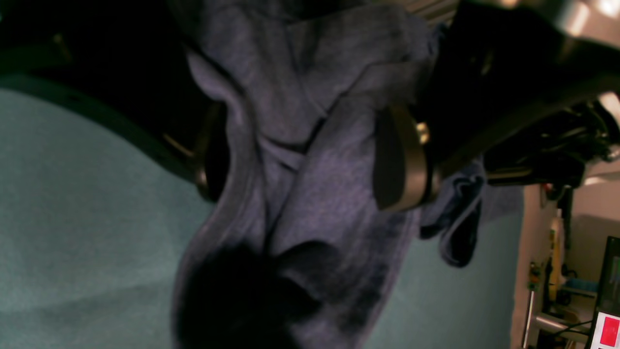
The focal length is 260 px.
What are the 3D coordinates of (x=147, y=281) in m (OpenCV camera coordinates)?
(-0.067, 0.044, 0.108)

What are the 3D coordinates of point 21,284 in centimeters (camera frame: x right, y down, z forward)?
(-9.6, 3.6, 8.2)

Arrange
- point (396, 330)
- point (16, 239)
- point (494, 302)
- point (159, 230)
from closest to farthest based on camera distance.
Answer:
point (16, 239) → point (159, 230) → point (396, 330) → point (494, 302)

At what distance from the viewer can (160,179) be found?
0.109 m

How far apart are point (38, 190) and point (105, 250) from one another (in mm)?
30

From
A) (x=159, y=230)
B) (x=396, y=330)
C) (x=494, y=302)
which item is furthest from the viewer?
(x=494, y=302)

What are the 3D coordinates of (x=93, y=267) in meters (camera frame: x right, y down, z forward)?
(-0.080, 0.034, 0.096)

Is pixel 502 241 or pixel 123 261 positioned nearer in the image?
pixel 123 261

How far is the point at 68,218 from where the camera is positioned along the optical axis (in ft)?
0.297

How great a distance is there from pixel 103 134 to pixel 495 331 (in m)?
0.718

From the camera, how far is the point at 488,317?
487 mm

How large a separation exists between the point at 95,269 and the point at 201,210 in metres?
0.042

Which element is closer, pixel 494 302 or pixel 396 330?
pixel 396 330

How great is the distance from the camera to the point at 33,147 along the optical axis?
0.083 m

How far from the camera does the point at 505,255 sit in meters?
0.549

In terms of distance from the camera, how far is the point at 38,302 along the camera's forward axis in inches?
3.36

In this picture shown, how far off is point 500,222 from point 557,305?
833mm

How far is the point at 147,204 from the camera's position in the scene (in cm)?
10.6

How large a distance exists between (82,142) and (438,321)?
38.5cm

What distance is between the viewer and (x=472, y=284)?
411 millimetres

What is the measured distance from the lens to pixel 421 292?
0.287 meters

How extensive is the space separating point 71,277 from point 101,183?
3.5 centimetres

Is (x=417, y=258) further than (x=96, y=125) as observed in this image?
Yes
